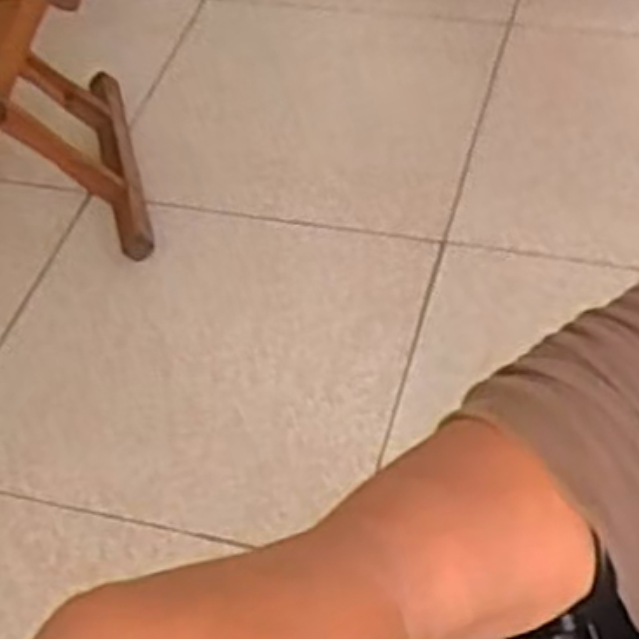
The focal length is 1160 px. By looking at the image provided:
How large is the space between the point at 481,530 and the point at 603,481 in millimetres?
41

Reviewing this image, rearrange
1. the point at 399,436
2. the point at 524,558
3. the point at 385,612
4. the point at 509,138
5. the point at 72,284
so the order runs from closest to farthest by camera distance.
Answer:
the point at 385,612 → the point at 524,558 → the point at 399,436 → the point at 72,284 → the point at 509,138

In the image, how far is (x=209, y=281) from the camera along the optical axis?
1.188m

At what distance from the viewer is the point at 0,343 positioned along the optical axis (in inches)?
44.76

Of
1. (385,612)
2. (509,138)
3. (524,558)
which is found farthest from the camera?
(509,138)

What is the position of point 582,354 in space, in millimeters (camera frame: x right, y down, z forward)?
(76, 10, 340)

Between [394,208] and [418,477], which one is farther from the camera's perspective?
[394,208]

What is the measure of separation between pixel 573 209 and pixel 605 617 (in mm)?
956

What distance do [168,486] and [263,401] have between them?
5.02 inches

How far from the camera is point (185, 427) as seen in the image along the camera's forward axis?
106.3 centimetres

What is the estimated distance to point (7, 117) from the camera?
3.773ft

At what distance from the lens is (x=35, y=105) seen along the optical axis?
1.280 m

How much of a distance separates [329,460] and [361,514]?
73.4cm

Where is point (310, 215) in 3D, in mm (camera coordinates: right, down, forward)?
(-10, -112, 1259)

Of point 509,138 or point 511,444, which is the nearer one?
point 511,444

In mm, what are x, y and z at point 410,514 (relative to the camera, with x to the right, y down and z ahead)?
(23, 49, 291)

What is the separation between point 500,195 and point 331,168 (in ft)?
0.627

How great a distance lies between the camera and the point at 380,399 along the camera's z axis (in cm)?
108.2

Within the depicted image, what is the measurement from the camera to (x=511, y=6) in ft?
4.917

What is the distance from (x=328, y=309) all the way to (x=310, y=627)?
91.1 centimetres

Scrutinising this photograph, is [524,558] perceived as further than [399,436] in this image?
No

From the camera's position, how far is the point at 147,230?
1221 mm

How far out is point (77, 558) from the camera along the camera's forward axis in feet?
3.148
